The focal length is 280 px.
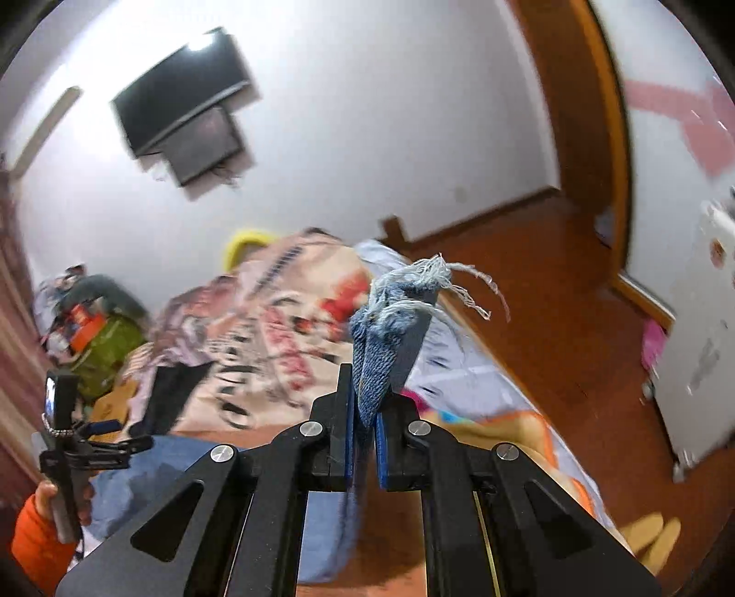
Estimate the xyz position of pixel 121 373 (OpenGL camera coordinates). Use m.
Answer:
(-1.057, -0.308, -0.910)

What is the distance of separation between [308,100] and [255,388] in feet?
4.572

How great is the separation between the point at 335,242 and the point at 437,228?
121.7 centimetres

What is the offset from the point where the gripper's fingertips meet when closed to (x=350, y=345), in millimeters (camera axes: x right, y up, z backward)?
(-15, -33, -353)

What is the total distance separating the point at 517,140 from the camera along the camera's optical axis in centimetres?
145.5

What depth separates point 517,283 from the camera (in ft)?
3.888

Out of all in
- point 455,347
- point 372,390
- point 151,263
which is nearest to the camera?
point 372,390

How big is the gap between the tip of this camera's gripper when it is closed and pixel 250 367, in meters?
0.380

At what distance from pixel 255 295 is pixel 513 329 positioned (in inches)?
37.07

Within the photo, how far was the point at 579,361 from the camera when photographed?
30.17 inches

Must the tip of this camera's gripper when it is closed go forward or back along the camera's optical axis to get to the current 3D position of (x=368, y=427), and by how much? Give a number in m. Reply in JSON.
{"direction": "back", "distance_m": 0.037}

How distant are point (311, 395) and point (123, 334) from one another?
1706 mm

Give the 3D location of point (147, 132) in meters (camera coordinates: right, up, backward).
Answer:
(-1.108, 0.904, -0.962)

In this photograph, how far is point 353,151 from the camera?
1.358 m

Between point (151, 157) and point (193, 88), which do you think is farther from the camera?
point (151, 157)

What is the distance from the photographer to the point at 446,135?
54.53 inches

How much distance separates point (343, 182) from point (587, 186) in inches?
61.63

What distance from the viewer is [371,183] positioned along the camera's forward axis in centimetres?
147.2

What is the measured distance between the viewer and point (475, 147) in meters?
1.451

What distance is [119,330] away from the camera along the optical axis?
1315 mm

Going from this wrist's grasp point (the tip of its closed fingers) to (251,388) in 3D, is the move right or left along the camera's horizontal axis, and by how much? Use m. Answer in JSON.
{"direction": "left", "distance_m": 0.171}

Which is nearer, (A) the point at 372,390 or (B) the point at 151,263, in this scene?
(A) the point at 372,390

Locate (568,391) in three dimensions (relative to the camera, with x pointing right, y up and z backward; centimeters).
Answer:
(69.0, -28.7, -71.2)

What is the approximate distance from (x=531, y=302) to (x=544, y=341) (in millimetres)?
228

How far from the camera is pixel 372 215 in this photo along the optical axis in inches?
61.80

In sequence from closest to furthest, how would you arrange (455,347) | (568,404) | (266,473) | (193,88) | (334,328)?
(266,473), (455,347), (334,328), (568,404), (193,88)
